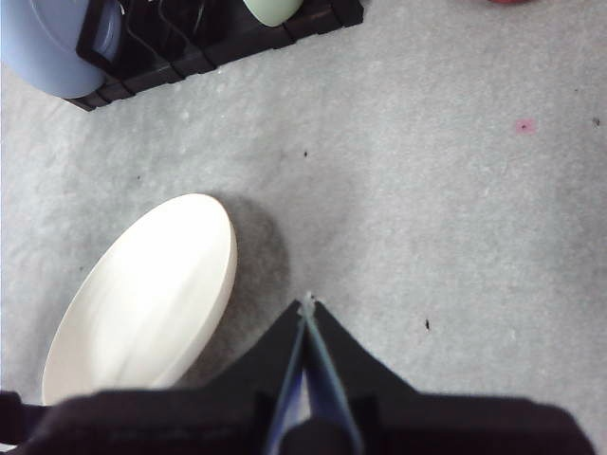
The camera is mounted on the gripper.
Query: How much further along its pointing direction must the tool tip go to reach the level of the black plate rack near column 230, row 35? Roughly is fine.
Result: 0.33 meters
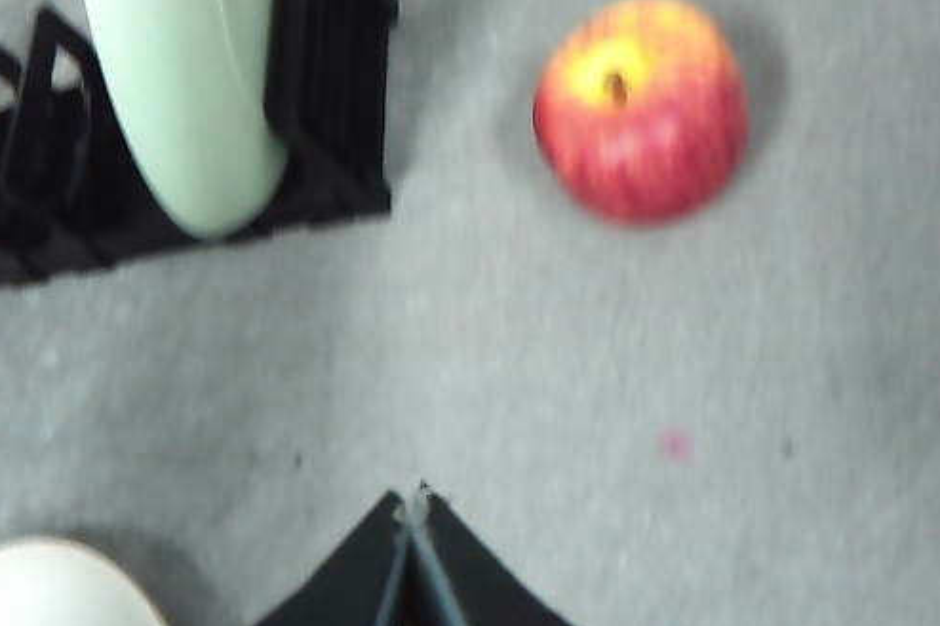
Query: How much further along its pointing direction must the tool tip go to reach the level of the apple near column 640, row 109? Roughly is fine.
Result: 0.18 meters
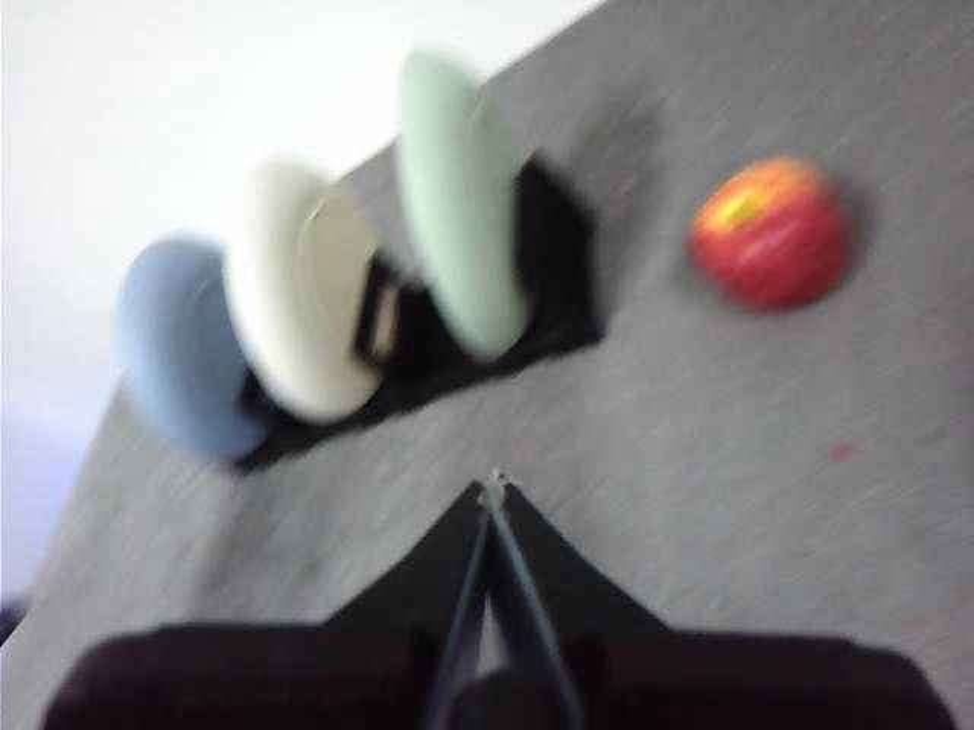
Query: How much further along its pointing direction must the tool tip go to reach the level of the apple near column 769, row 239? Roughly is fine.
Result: 0.22 meters
